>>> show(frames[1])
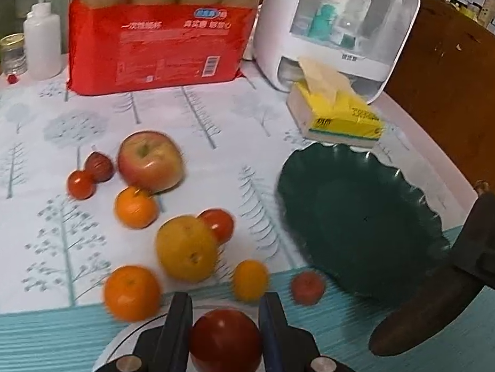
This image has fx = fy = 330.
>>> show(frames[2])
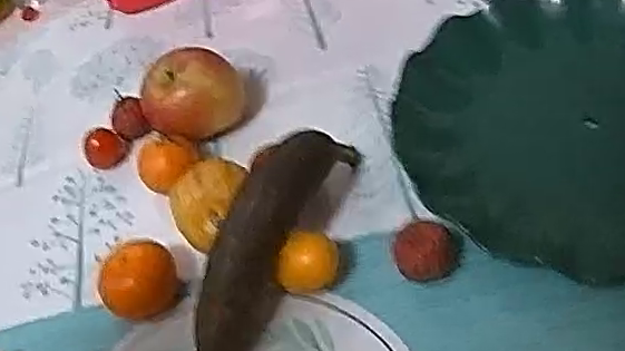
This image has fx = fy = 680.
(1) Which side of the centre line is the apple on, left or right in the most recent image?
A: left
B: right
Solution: A
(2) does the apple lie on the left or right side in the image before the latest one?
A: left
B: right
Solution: A
